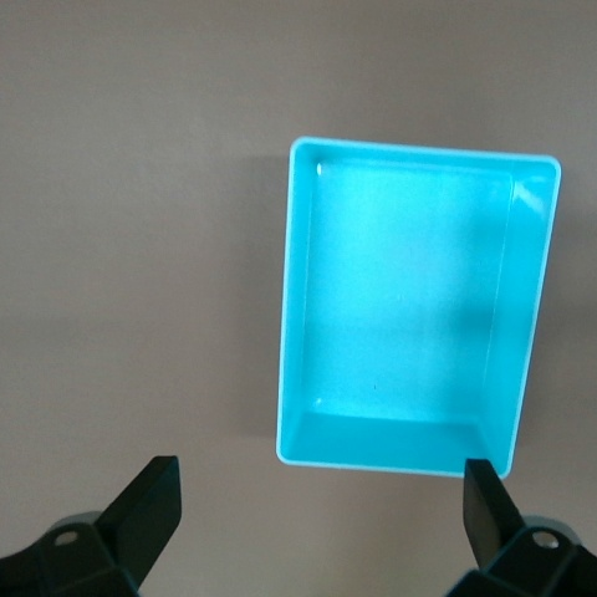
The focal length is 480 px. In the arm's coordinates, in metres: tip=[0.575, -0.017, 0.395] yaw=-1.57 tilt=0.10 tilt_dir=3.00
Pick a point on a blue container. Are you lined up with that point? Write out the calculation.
Blue container: pixel (416, 251)
Where the gripper would land: (347, 293)
Gap right in the image ≈ 0.078 m
Gap up in the image ≈ 0.046 m
Image right, in the arm's axes = (cos(yaw), sin(yaw)) = (cos(-1.57), sin(-1.57)) = (0.001, -1.000)
Image up, in the arm's axes = (-sin(yaw), cos(yaw)) = (1.000, 0.001)
Move = gap right · image right + gap up · image up = 0.078 · (0.001, -1.000) + 0.046 · (1.000, 0.001) = (0.046, -0.078) m
New position = tip + move = (0.575, -0.017) + (0.046, -0.078) = (0.621, -0.095) m
Distance to move = √(0.046² + (-0.078)²) = 0.091 m
Lined up (within 0.02 m)? 0.091 ≥ 0.02, so no
